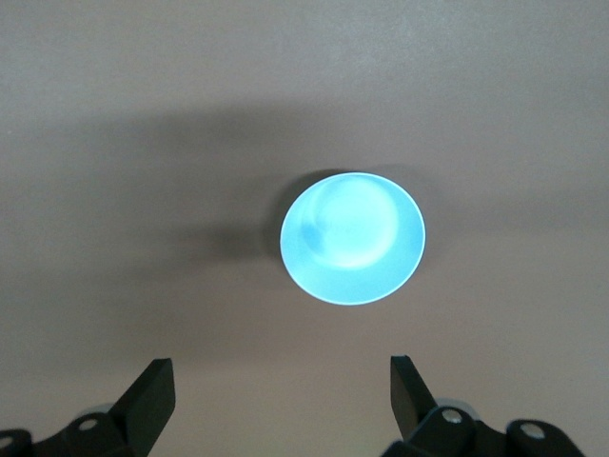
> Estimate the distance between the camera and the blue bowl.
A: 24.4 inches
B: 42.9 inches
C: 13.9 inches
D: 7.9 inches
C: 13.9 inches
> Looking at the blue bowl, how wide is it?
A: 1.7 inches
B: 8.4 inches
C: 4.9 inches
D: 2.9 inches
C: 4.9 inches
